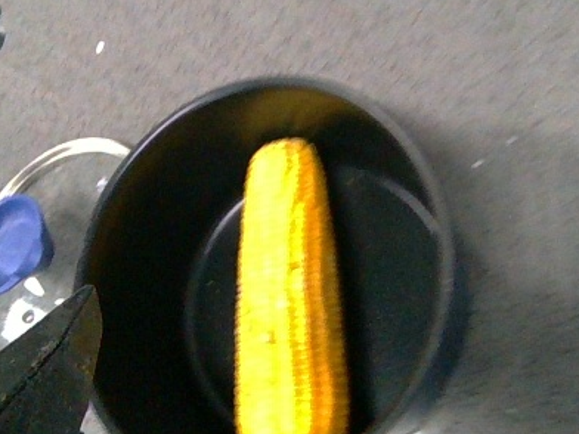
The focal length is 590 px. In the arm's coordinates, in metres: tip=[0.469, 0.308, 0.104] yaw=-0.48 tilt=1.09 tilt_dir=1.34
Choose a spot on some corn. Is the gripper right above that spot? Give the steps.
Corn: pixel (288, 297)
Going straight down, the gripper lands at: (492, 424)
Error right in the image ≈ -0.071 m
Error up in the image ≈ 0.050 m
Image right, in the arm's axes = (cos(yaw), sin(yaw)) = (cos(-0.48), sin(-0.48)) = (0.887, -0.462)
Image up, in the arm's axes = (-sin(yaw), cos(yaw)) = (0.462, 0.887)
Move = error right * image right + error up * image up = -0.071 * (0.887, -0.462) + 0.050 * (0.462, 0.887) = (-0.040, 0.077) m
Target = tip + move = (0.469, 0.308) + (-0.040, 0.077) = (0.429, 0.385) m
Distance to move = sqrt((-0.040)^2 + 0.077^2) = 0.087 m
Lined up (within 0.02 m)? 0.087 >= 0.02, so no
